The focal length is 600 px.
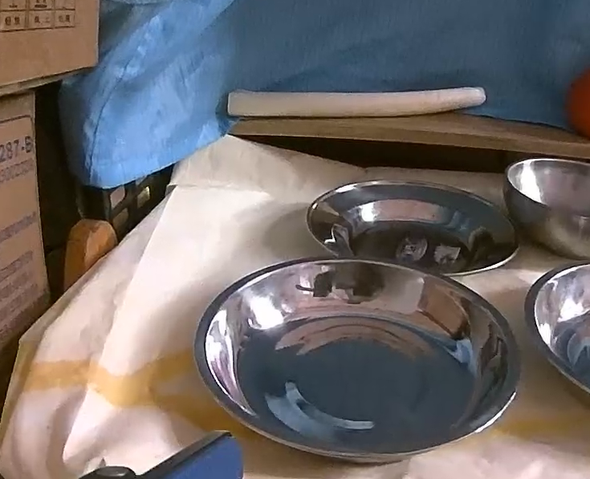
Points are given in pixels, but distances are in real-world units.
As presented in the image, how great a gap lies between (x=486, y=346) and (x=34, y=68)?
0.274m

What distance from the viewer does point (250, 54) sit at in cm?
50.6

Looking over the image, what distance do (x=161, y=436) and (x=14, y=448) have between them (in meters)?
0.071

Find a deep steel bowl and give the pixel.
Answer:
(578, 205)

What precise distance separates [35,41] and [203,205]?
8.37 inches

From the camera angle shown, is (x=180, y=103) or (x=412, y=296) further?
(x=180, y=103)

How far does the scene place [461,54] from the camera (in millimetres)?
537

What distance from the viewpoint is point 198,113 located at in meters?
0.488

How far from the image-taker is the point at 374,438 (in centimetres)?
26.9

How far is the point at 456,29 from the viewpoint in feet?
1.724

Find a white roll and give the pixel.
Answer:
(357, 101)

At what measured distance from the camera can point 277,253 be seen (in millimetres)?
430

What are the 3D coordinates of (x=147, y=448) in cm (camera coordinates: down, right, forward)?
(9.0, -6.9, 25.3)

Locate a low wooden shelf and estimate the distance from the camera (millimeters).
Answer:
(429,137), 502 millimeters

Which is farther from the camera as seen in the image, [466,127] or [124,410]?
[466,127]

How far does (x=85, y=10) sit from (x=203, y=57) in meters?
0.177

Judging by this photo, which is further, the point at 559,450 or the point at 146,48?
the point at 146,48

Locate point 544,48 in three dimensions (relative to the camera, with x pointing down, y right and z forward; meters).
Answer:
(-0.186, 0.227, 0.516)

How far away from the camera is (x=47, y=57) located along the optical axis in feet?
0.913

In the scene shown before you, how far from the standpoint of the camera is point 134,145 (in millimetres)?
423
